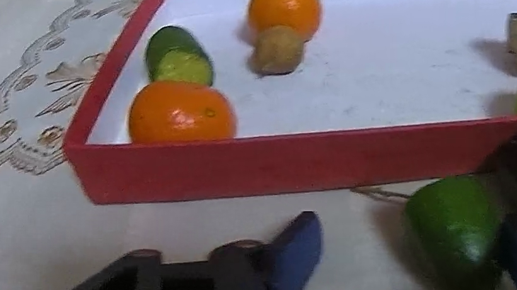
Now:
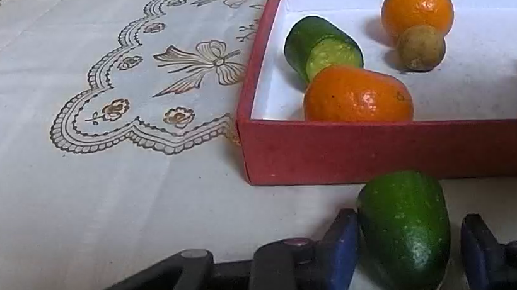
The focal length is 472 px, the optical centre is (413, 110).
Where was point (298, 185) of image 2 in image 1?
[133, 203]
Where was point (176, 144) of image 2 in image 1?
[43, 164]
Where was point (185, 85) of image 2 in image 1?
[64, 103]
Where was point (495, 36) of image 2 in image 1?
[376, 29]
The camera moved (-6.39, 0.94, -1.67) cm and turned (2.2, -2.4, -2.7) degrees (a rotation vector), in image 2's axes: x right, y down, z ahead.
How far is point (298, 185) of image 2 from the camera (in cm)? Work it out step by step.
In image 1: (133, 203)
Lens distortion: too large to triangulate
Depth ~ 18.8 cm
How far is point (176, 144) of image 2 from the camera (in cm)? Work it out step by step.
In image 1: (43, 164)
Lens distortion: too large to triangulate
Depth ~ 20.2 cm
